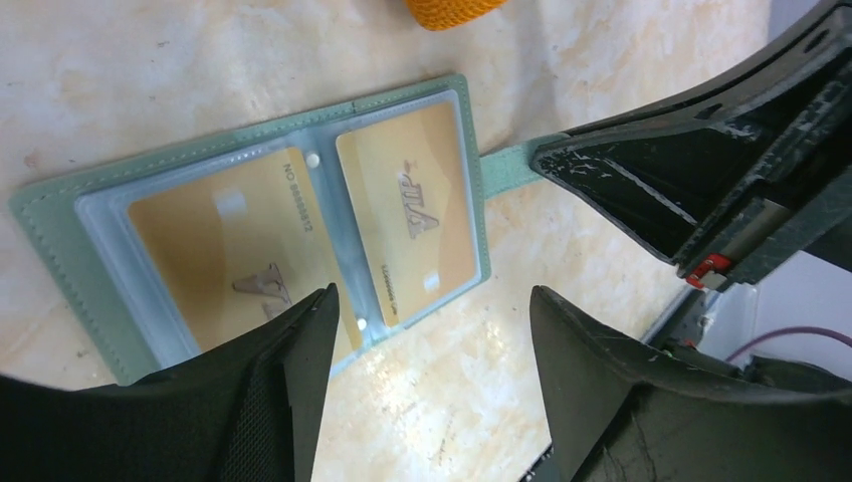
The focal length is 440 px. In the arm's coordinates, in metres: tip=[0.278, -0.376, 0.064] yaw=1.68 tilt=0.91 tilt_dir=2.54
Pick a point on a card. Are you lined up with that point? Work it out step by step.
Card: pixel (400, 155)
Where the gripper would land if lowered straight down: (366, 269)
Offset right in the picture ≈ 0.017 m
Offset up in the picture ≈ 0.046 m
Picture right, in the arm's axes = (cos(yaw), sin(yaw)) = (cos(1.68), sin(1.68)) = (-0.109, 0.994)
Picture up, in the arm's axes = (-sin(yaw), cos(yaw)) = (-0.994, -0.109)
Move = offset right * picture right + offset up * picture up = 0.017 * (-0.109, 0.994) + 0.046 * (-0.994, -0.109) = (-0.048, 0.012) m
New position = tip + move = (0.278, -0.376) + (-0.048, 0.012) = (0.230, -0.364) m
Distance to move = sqrt((-0.048)^2 + 0.012^2) = 0.049 m
Lined up (within 0.02 m)? 0.049 >= 0.02, so no
